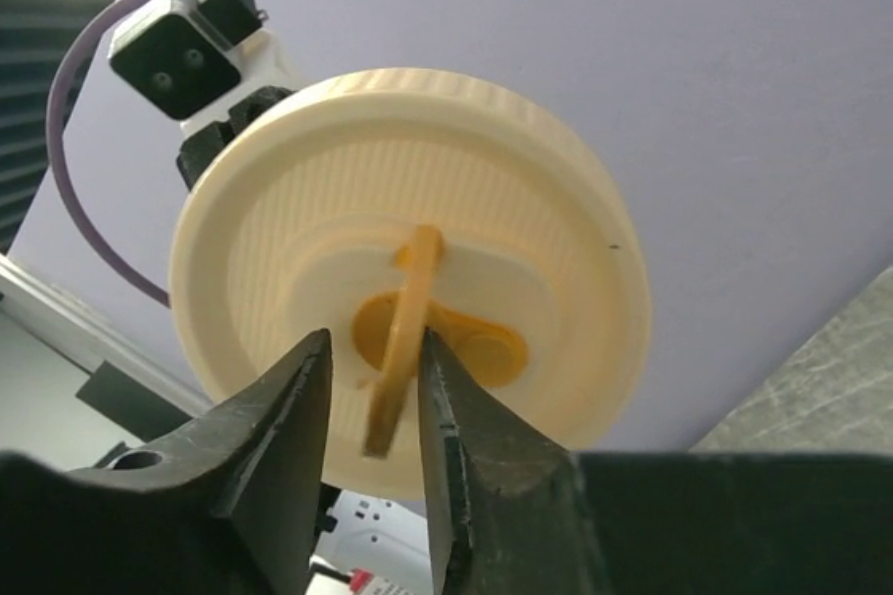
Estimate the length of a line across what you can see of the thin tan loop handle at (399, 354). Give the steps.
Real size ~ 5.6 cm
Edge pixels: (376, 456), (430, 226)
Size in pixels = sqrt((430 - 376)**2 + (456 - 226)**2) = 236 px
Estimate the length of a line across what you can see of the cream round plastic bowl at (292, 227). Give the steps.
Real size ~ 11.1 cm
Edge pixels: (184, 347), (626, 210)
Size in pixels = sqrt((626 - 184)**2 + (347 - 210)**2) = 463 px
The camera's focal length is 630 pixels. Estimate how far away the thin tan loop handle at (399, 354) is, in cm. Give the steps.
Depth = focal length * real size / size in pixels = 630 * 5.6 / 236 = 14.9 cm
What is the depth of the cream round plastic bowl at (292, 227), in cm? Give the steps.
Depth = focal length * real size / size in pixels = 630 * 11.1 / 463 = 15.1 cm
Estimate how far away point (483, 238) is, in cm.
13.7
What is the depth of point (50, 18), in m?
2.444
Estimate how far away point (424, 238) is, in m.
0.136
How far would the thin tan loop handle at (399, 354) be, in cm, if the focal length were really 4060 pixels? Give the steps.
Depth = focal length * real size / size in pixels = 4060 * 5.6 / 236 = 96.3 cm
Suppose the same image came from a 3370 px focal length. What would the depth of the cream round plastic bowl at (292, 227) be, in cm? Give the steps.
Depth = focal length * real size / size in pixels = 3370 * 11.1 / 463 = 80.8 cm
